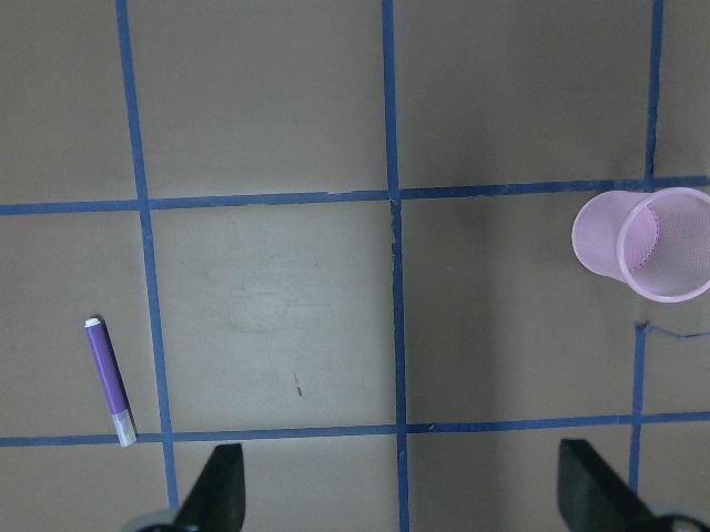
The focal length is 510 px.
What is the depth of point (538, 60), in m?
0.470
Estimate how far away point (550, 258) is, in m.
0.499
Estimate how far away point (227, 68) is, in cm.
47.1
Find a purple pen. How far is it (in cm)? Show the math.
Pixel: (94, 329)
Edge pixels: (91, 318), (130, 443)
Size in pixels = √((130 - 91)² + (443 - 318)²) = 131 px
Actual size ≈ 13.4 cm
Depth = focal length × actual size / size in pixels = 510 × 13.4 / 131 = 52.2 cm
